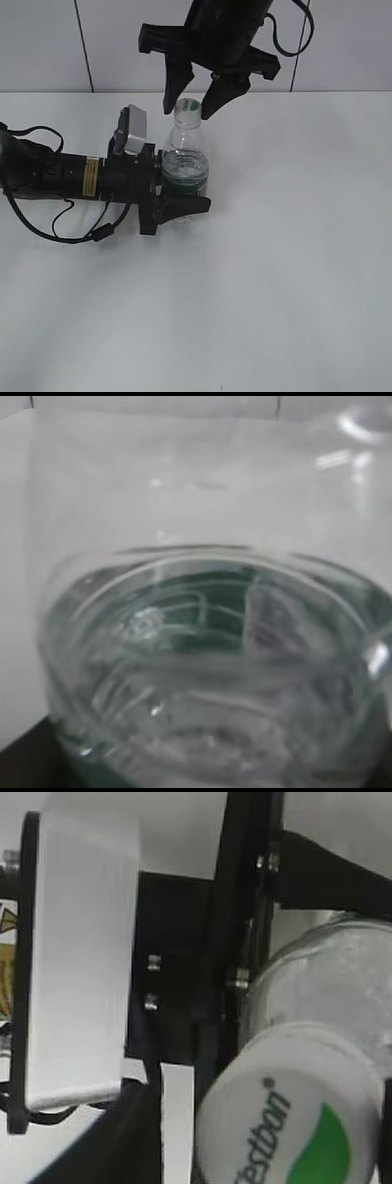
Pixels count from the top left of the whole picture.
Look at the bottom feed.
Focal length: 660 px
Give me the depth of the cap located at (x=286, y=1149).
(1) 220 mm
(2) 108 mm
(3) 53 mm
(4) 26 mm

2

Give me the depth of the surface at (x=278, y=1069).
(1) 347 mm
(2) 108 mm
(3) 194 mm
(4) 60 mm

2

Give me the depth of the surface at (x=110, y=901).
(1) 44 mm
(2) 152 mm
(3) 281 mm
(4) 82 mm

2

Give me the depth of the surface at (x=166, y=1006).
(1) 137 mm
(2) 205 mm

2

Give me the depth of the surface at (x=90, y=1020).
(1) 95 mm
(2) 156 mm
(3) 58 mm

2

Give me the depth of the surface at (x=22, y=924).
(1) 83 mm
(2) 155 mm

2

